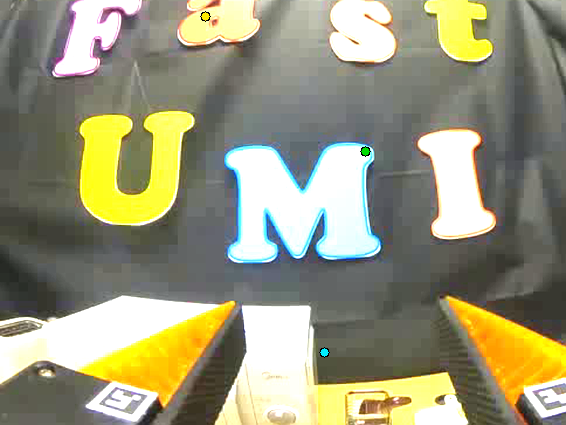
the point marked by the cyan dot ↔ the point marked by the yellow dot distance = 39.1 inches
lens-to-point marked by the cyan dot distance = 30.7 inches
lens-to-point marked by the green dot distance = 31.6 inches
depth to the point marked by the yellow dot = 34.2 inches
